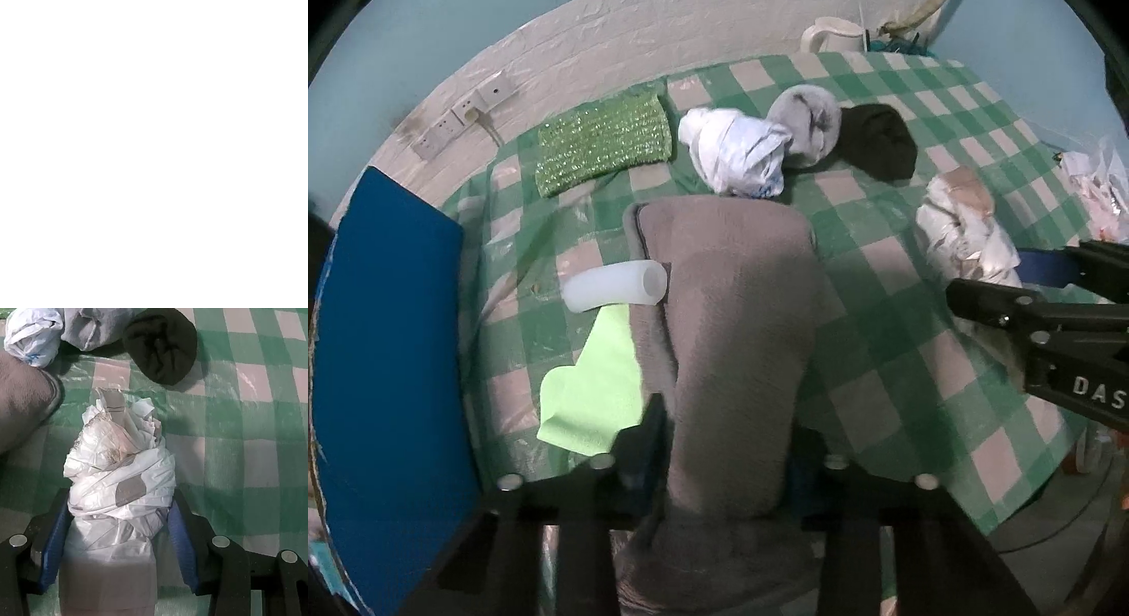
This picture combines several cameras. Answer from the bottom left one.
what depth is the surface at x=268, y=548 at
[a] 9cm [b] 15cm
b
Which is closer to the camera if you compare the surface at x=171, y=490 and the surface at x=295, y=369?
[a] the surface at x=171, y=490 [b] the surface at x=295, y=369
a
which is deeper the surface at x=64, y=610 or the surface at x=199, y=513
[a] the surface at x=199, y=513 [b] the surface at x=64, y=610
a
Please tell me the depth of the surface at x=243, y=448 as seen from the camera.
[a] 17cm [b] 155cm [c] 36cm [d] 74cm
a
